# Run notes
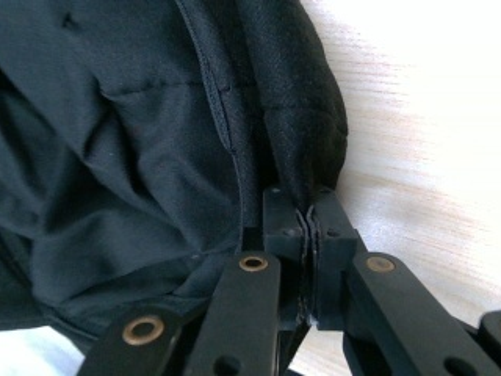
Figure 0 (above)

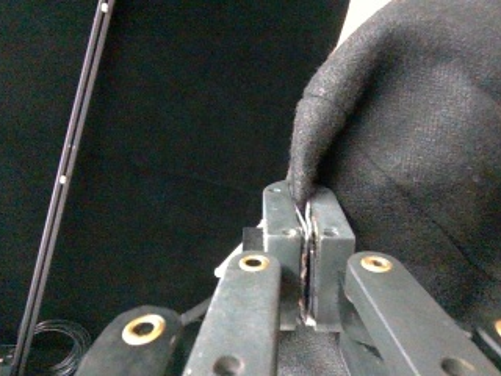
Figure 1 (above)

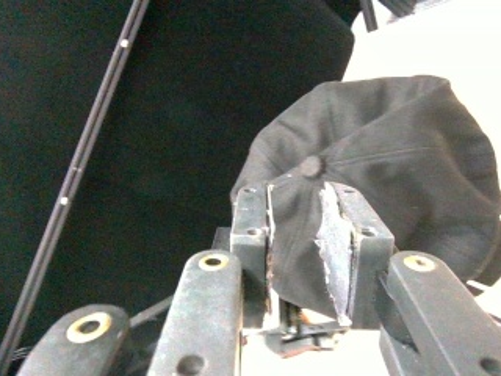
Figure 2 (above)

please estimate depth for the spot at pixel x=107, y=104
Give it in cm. Roughly 104.0 centimeters from the viewpoint.
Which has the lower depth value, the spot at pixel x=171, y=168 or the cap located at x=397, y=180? The cap located at x=397, y=180, it seems.
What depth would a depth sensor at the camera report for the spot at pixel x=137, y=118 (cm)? Roughly 112.2 centimeters from the viewpoint.
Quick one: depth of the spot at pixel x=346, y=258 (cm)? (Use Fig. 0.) About 7.7 centimeters.
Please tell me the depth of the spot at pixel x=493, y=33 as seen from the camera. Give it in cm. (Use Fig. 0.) Its depth is about 11.1 centimeters.
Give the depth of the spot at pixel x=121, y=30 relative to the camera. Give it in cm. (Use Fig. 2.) Somewhere near 103.9 centimeters.
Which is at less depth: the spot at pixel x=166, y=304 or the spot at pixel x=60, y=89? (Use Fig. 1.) The spot at pixel x=60, y=89.
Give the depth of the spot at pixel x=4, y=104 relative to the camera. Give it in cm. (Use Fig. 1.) Maybe 96.2 centimeters.
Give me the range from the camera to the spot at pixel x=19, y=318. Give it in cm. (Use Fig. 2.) Roughly 106.1 centimeters from the viewpoint.
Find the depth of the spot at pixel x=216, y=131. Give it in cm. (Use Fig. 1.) About 121.9 centimeters.
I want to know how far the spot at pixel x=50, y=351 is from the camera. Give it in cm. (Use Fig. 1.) 124.6 centimeters or so.
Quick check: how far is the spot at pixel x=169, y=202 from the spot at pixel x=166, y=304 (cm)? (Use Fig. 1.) Estimated: 42.6 centimeters.
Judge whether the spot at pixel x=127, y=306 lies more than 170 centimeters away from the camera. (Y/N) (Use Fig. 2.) N.
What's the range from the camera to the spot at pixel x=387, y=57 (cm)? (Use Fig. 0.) The depth is 12.7 centimeters.
